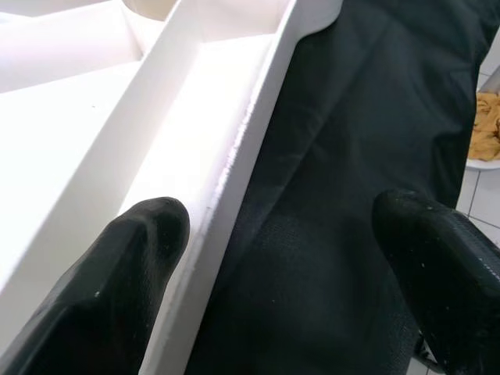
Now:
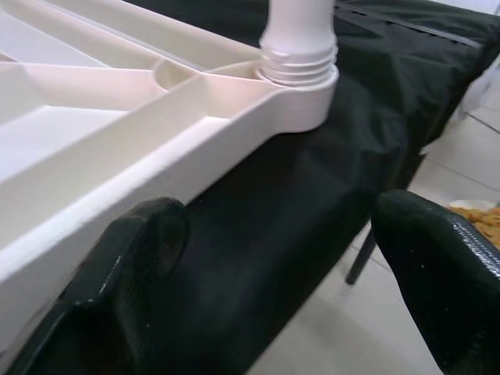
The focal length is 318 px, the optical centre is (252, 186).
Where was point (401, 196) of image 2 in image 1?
on the gripper
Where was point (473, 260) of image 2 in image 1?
on the gripper
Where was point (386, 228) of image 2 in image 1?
on the gripper
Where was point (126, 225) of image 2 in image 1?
on the gripper
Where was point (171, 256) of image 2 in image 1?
on the gripper
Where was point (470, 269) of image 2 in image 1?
on the gripper
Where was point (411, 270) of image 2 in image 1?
on the gripper
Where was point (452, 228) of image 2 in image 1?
on the gripper
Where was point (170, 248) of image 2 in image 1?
on the gripper
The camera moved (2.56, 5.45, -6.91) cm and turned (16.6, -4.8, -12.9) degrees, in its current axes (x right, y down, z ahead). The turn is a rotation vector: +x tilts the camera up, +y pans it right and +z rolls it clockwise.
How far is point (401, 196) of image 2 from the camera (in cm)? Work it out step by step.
In image 1: it moves with the camera, so can't triangulate
Depth ~ 8.9 cm
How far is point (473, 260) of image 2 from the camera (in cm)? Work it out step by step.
In image 1: it moves with the camera, so can't triangulate
Depth ~ 6.2 cm
